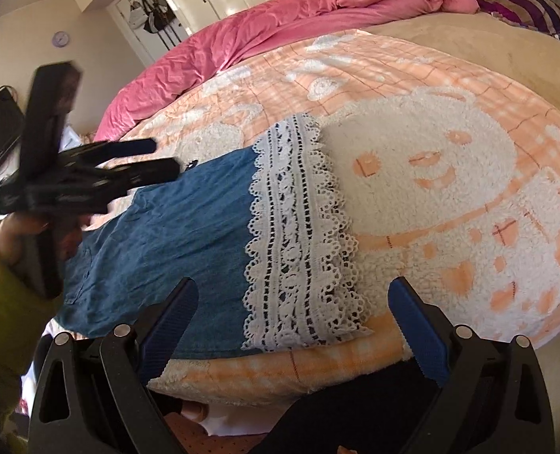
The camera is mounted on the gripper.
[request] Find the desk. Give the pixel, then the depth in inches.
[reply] I'd need a view that shows the desk, and this one doesn't.
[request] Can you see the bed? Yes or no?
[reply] yes
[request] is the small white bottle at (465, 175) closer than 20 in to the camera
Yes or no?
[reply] The camera can't see the small white bottle from here.
